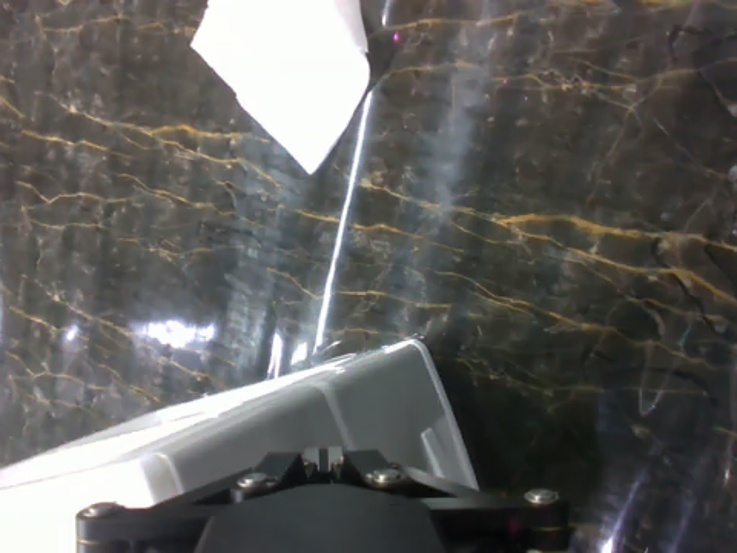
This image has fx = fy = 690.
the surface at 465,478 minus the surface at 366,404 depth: 2.7 inches
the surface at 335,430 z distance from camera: 10.0 inches
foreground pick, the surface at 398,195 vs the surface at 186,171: The surface at 398,195
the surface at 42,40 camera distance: 20.1 inches
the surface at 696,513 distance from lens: 12.6 inches
